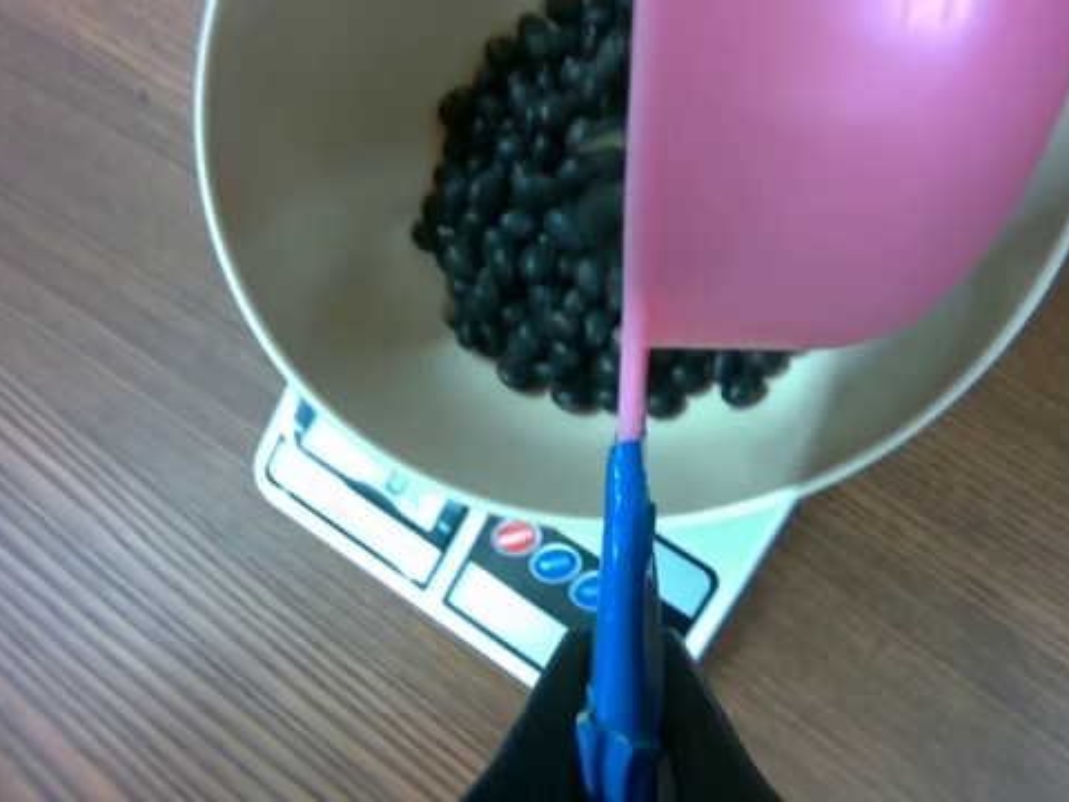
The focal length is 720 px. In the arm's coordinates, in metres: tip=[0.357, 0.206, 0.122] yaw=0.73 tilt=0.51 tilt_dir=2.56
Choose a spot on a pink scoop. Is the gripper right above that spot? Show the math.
Pink scoop: at (842, 119)
Going straight down, the gripper lands at: (681, 551)
Offset right in the picture ≈ 0.027 m
Offset up in the picture ≈ 0.065 m
Picture right, in the arm's axes = (cos(yaw), sin(yaw)) = (cos(0.73), sin(0.73)) = (0.745, 0.667)
Picture up, in the arm's axes = (-sin(yaw), cos(yaw)) = (-0.667, 0.745)
Move = offset right × picture right + offset up × picture up = 0.027 × (0.745, 0.667) + 0.065 × (-0.667, 0.745) = (-0.023, 0.066) m
Goal = tip + move = (0.357, 0.206) + (-0.023, 0.066) = (0.334, 0.272) m
Length of the move = √((-0.023)² + 0.066²) = 0.070 m
Lined up (within 0.02 m)? 0.070 ≥ 0.02, so no
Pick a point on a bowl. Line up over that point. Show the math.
Bowl: at (328, 74)
Going straight down, the gripper lands at: (681, 551)
Offset right in the picture ≈ -0.077 m
Offset up in the picture ≈ 0.113 m
Picture right, in the arm's axes = (cos(yaw), sin(yaw)) = (cos(0.73), sin(0.73)) = (0.745, 0.667)
Picture up, in the arm's axes = (-sin(yaw), cos(yaw)) = (-0.667, 0.745)
Move = offset right × picture right + offset up × picture up = -0.077 × (0.745, 0.667) + 0.113 × (-0.667, 0.745) = (-0.133, 0.033) m
Goal = tip + move = (0.357, 0.206) + (-0.133, 0.033) = (0.224, 0.239) m
Length of the move = √((-0.133)² + 0.033²) = 0.137 m
Lined up already (within 0.02 m)? 0.137 ≥ 0.02, so no
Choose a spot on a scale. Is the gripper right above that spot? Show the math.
Scale: at (495, 575)
Going straight down, the gripper lands at: (681, 551)
Offset right in the picture ≈ -0.056 m
Offset up in the picture ≈ -0.010 m
Picture right, in the arm's axes = (cos(yaw), sin(yaw)) = (cos(0.73), sin(0.73)) = (0.745, 0.667)
Picture up, in the arm's axes = (-sin(yaw), cos(yaw)) = (-0.667, 0.745)
Move = offset right × picture right + offset up × picture up = -0.056 × (0.745, 0.667) + (-0.010) × (-0.667, 0.745) = (-0.035, -0.045) m
Goal = tip + move = (0.357, 0.206) + (-0.035, -0.045) = (0.322, 0.161) m
Length of the move = √((-0.035)² + (-0.045)²) = 0.057 m
Lined up (within 0.02 m)? 0.057 ≥ 0.02, so no
